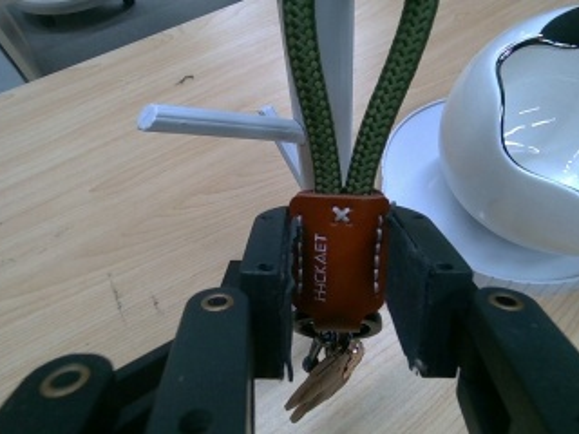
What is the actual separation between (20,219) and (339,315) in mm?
285

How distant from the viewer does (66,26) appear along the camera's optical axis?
65.07 inches

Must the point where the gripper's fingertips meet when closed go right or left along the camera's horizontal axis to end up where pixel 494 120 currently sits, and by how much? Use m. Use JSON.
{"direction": "right", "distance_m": 0.082}

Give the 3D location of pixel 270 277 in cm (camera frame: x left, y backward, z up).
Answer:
(0.4, -7.6, -1.2)

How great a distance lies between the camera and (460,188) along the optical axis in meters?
0.216

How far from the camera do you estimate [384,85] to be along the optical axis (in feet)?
0.300

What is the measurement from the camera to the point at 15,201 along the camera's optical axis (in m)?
0.303

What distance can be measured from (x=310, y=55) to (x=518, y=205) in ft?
0.478

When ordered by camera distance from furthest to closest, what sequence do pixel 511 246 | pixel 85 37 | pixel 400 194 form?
pixel 85 37 > pixel 400 194 > pixel 511 246

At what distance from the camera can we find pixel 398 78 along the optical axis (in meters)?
0.090

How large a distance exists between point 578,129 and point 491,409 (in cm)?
24.1

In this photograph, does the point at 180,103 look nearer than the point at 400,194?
No

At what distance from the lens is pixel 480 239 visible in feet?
0.781

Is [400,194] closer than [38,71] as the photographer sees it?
Yes

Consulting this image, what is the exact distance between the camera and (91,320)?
243 mm

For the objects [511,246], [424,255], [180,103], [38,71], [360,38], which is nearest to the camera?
[424,255]

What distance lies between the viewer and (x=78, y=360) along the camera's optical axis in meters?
0.063

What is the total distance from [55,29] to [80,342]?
1.847 m

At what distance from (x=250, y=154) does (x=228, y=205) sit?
0.168 feet

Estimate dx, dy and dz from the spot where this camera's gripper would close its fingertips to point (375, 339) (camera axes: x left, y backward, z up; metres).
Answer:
(-0.037, -0.110, -0.062)

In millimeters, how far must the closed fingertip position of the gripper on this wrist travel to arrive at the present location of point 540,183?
118

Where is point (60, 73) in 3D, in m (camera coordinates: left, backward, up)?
(0.231, -0.399, 0.145)

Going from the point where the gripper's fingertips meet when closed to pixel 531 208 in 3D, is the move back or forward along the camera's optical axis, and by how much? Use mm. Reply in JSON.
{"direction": "forward", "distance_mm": 69}

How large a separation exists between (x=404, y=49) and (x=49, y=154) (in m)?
0.332

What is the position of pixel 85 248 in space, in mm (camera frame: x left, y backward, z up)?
(141, -274, -22)

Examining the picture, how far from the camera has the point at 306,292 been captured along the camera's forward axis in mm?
105

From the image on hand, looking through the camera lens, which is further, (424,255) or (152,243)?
(152,243)
